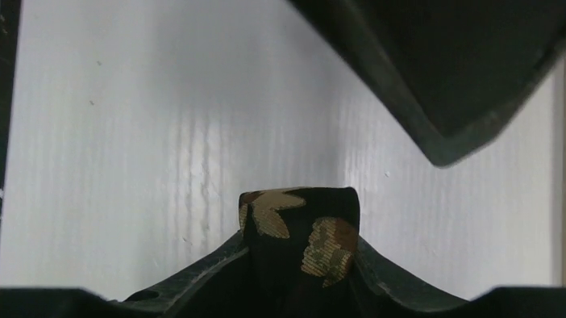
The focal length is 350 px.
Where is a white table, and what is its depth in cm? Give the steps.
Position in the image: (124, 161)
Endpoints: (9, 150), (561, 150)
Span in pixels = 561 - 9 = 552 px
True span ~ 24.8 cm
Distance from the camera = focal length * true span / span in pixels = 350 * 24.8 / 552 = 15.7 cm
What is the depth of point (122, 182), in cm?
15.1
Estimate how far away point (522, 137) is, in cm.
15.8
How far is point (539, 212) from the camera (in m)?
0.16
